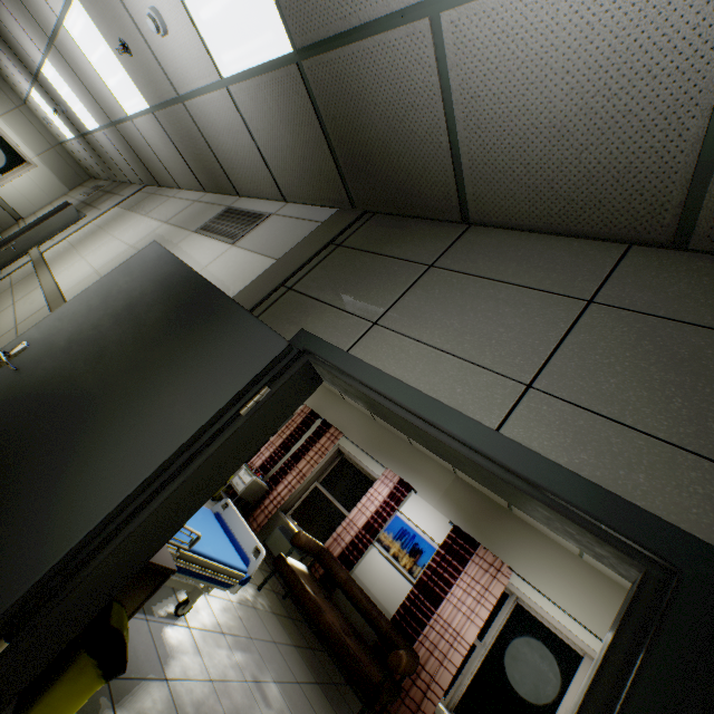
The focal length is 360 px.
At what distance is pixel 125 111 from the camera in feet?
15.3

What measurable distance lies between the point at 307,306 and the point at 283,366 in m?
0.50

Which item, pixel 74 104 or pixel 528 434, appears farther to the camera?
pixel 74 104

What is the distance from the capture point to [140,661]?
8.04 feet

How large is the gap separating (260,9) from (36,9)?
457 cm

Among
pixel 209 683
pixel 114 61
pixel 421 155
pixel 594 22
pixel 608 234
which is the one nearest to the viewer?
pixel 594 22

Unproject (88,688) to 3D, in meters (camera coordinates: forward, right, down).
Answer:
(1.69, -1.27, 1.57)

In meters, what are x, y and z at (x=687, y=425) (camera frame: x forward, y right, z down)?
(1.06, 0.98, 0.20)

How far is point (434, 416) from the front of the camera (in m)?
1.35

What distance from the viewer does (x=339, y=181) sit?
265cm

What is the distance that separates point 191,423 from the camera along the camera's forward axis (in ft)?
5.48

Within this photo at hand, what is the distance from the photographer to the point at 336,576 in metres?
5.47

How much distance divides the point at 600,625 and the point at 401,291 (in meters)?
5.23

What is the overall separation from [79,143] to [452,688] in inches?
487

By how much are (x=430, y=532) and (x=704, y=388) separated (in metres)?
5.42

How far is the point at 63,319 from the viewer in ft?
7.16

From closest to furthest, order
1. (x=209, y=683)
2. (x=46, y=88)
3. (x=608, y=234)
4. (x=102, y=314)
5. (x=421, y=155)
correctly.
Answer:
(x=608, y=234), (x=421, y=155), (x=102, y=314), (x=209, y=683), (x=46, y=88)

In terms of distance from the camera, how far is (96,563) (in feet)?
4.89

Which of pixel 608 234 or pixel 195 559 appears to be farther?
pixel 195 559

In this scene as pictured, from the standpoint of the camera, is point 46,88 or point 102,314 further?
point 46,88

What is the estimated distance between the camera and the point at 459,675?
15.3 ft

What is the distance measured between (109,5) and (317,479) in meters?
7.05

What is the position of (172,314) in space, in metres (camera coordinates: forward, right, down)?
(2.06, -1.07, -0.25)
